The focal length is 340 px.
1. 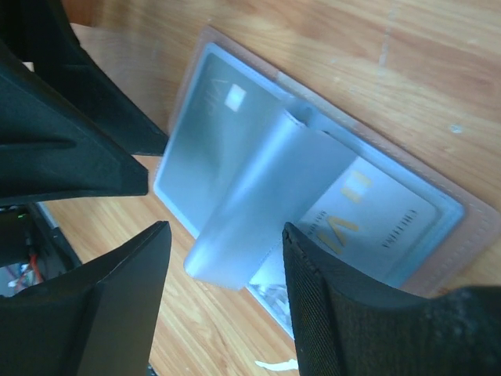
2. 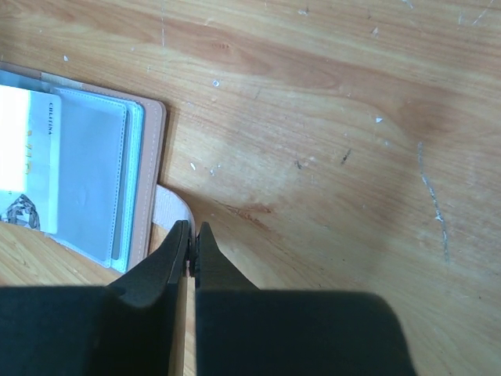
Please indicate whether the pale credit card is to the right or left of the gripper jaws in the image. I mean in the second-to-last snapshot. Right.
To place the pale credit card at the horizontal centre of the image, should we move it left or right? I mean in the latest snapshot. Right.
